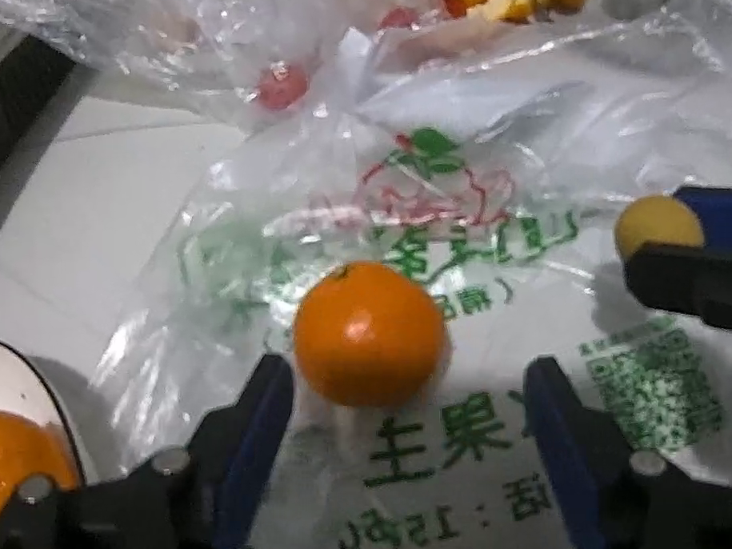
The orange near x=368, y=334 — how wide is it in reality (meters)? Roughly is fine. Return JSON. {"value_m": 0.04}
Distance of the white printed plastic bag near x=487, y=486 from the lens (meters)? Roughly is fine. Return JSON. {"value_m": 0.13}
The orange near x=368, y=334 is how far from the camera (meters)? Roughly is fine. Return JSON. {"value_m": 0.13}
